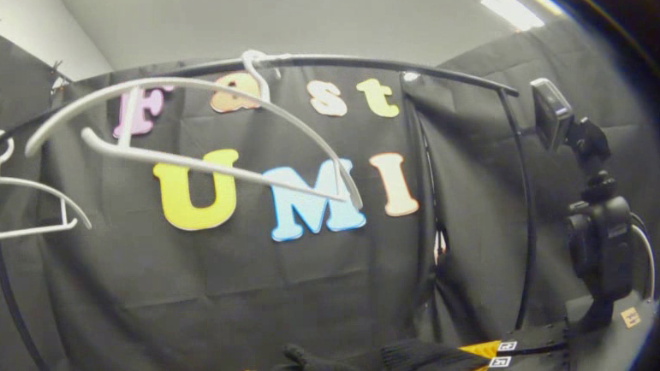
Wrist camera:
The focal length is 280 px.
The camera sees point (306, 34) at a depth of 90.5 in.
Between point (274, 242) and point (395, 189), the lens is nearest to point (274, 242).
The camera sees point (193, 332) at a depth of 28.0 in.
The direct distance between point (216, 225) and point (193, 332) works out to 17.7 in.
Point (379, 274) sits 40.9 in from the camera.
